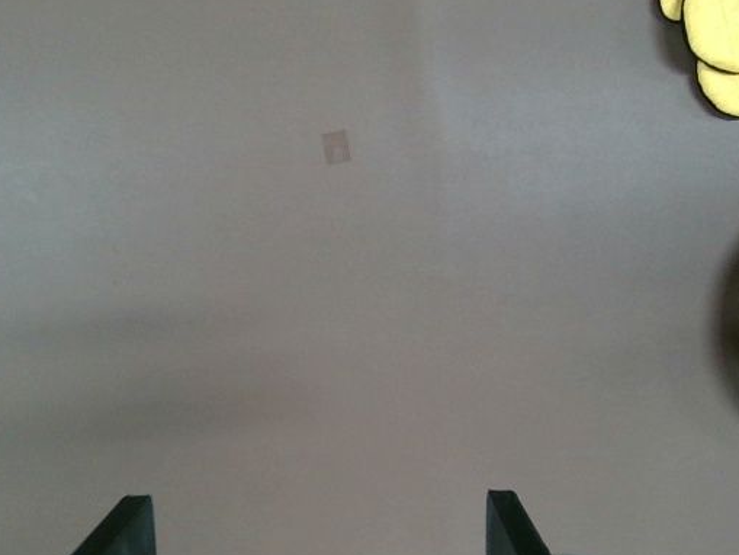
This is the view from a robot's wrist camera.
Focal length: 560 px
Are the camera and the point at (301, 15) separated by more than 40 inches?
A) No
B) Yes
A)

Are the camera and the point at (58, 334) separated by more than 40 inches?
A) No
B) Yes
A)

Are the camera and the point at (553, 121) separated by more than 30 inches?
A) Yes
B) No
B)

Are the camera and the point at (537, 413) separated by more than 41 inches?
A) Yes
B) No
B)

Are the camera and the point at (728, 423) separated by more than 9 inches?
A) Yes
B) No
A)

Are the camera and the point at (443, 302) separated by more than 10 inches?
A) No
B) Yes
B)

